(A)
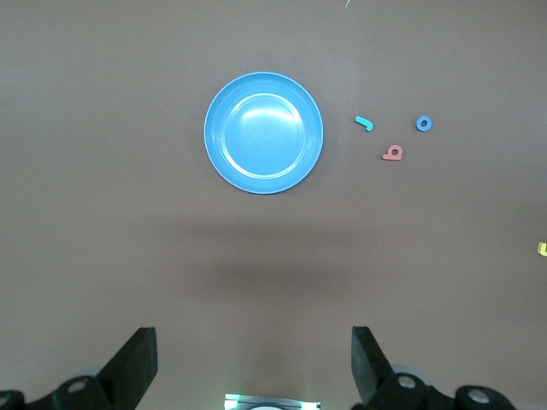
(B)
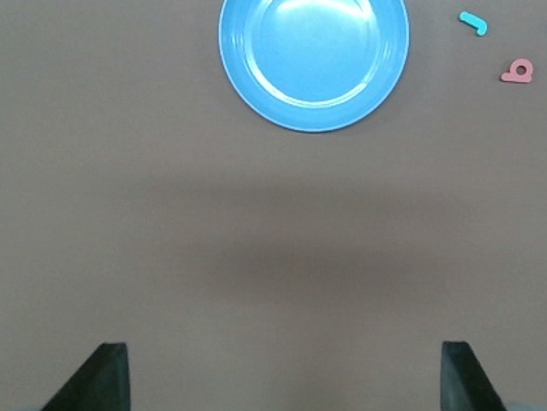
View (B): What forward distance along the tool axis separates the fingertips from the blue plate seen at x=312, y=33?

about 41.7 cm

